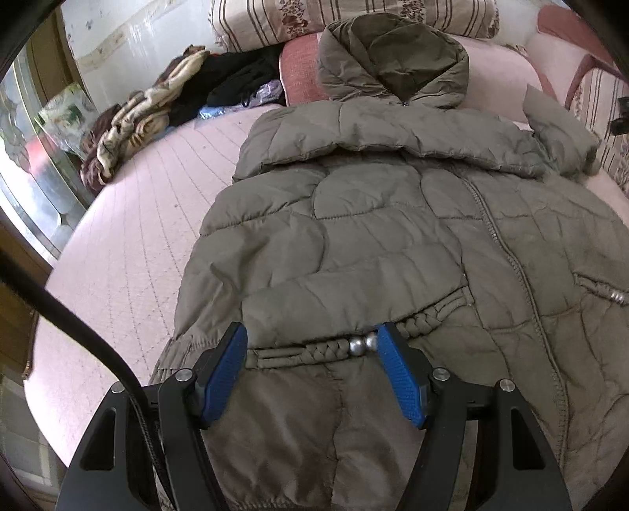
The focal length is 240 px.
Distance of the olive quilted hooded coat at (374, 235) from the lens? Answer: 0.160 meters
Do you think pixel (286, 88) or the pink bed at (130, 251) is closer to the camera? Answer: The pink bed at (130, 251)
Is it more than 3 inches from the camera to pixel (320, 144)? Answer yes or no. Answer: Yes
